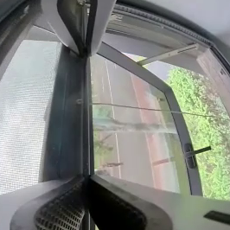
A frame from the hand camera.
Need the farther of the surface at <104, 59> and the surface at <175, 119> from the camera. -> surface at <175, 119>
In the actual world, the black handle at <193, 150> is how far from the surface at <104, 59>, in millimeters? -> 592
Now find how far the surface at <69, 200> is from the surface at <170, 130>. (in millimeters) -> 607
Who's farther from the camera here, the surface at <69, 200> or the surface at <182, 153>? -> surface at <182, 153>
Given 900 mm, is the black handle at <193, 150> nearer the camera than that? (Y/N) -> Y
Compute the depth of the surface at <170, 130> in camera coordinates. (in millimeters) -> 608
I'd like to know which is nearer the camera: the surface at <36, 192> or the surface at <176, 116>. -> surface at <36, 192>
